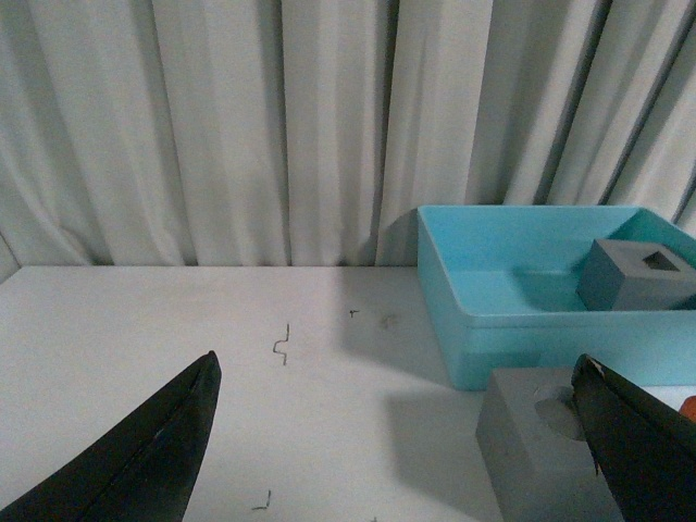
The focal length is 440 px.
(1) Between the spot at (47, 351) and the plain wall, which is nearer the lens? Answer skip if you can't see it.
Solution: skip
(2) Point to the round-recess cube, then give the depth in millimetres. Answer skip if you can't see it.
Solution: (533, 431), 298mm
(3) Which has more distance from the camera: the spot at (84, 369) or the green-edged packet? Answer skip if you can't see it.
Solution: skip
